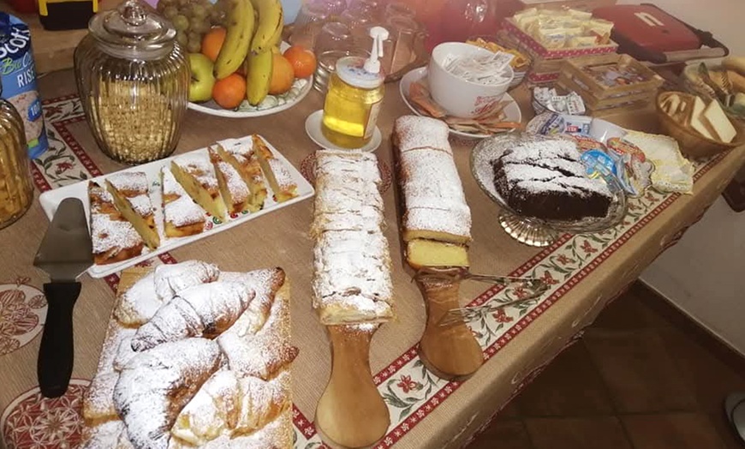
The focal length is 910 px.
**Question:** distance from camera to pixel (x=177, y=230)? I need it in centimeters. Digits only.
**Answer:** 121.2

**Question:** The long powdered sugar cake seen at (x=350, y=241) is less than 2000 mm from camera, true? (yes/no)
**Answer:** yes

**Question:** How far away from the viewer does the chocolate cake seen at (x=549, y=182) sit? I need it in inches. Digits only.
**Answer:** 52.2

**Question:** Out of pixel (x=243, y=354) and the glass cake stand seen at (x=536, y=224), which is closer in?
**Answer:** pixel (x=243, y=354)

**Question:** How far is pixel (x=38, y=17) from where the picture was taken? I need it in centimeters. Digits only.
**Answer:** 152.4

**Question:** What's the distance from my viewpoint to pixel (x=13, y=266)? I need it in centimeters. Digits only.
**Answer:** 115.3

